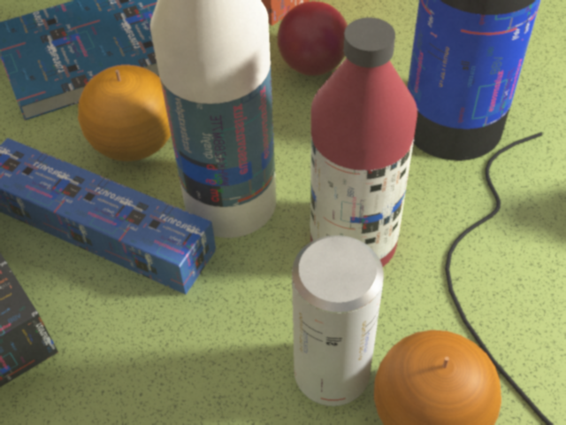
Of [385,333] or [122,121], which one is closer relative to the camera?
[385,333]

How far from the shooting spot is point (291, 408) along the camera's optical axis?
21.88 inches

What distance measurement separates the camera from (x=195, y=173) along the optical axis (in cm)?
58.9

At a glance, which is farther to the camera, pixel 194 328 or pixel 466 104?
pixel 466 104

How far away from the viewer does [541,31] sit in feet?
2.582

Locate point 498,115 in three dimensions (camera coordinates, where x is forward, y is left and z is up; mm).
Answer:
(656, -175, 79)

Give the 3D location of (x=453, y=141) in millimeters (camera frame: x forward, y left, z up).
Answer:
(670, -141, 59)

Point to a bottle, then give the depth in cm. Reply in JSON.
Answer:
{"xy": [362, 142], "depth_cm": 50.4}

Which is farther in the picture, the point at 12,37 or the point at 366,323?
the point at 12,37

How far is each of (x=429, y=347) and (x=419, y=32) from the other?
0.828 feet

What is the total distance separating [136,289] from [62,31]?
0.298m

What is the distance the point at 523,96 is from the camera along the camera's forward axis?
73.4cm

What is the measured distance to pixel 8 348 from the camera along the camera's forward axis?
0.546m

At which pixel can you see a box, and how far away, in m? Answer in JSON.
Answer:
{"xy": [104, 217], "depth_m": 0.611}

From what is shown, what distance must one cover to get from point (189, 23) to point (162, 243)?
0.177m

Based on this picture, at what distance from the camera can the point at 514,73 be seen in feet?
2.055

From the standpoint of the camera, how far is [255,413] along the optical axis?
21.83 inches

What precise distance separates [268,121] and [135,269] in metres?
0.157

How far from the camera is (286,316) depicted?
1.968 ft
